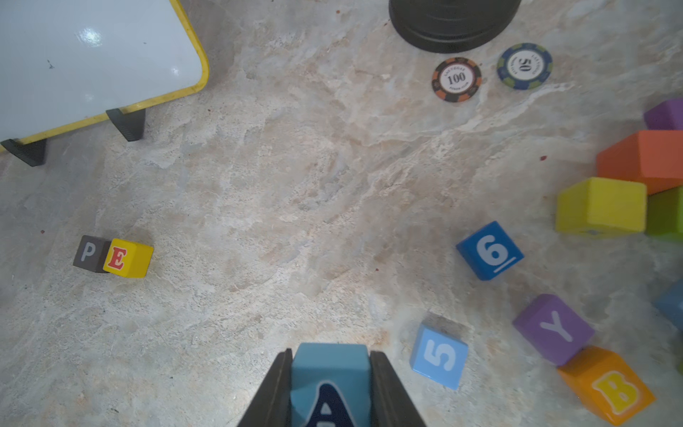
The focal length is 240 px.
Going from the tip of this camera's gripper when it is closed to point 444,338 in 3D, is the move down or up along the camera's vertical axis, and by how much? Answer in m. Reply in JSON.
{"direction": "down", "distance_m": 0.023}

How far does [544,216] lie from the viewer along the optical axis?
18.5 centimetres

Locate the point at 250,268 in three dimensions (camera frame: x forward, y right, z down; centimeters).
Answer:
(22.5, -7.5, 3.6)

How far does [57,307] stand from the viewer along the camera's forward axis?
0.26m

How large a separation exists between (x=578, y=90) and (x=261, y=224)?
0.29 meters

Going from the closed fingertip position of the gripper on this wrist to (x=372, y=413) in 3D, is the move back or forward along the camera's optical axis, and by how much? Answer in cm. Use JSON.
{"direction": "back", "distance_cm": 2.2}

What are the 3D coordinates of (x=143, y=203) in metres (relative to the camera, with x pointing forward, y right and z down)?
(0.261, -0.204, -0.024)

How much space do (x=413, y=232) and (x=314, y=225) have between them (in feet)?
0.28

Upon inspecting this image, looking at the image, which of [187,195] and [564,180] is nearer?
[564,180]

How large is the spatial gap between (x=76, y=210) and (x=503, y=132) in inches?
17.73

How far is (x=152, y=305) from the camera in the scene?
23.7cm

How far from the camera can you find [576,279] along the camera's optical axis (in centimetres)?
17.3

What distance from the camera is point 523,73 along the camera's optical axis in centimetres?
20.8

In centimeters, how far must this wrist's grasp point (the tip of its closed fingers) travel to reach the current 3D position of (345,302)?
10.9

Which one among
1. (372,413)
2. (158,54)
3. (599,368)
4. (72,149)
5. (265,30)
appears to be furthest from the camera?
(72,149)

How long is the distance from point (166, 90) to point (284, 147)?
0.436 ft

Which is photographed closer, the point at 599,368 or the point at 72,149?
the point at 599,368

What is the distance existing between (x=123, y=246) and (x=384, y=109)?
279 millimetres

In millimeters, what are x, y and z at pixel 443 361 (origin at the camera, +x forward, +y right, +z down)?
(167, 79, 88)

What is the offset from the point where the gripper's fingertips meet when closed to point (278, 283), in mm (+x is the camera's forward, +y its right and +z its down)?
(122, -48, -3)

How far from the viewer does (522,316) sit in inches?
6.69

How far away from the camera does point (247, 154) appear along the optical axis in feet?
0.81

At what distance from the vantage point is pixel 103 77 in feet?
0.75

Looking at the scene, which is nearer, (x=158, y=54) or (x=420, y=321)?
(x=420, y=321)

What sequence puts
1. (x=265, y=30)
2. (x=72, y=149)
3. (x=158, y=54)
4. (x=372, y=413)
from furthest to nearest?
1. (x=72, y=149)
2. (x=265, y=30)
3. (x=158, y=54)
4. (x=372, y=413)

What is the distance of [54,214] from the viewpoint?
11.07 inches

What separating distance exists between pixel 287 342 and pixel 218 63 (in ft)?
0.96
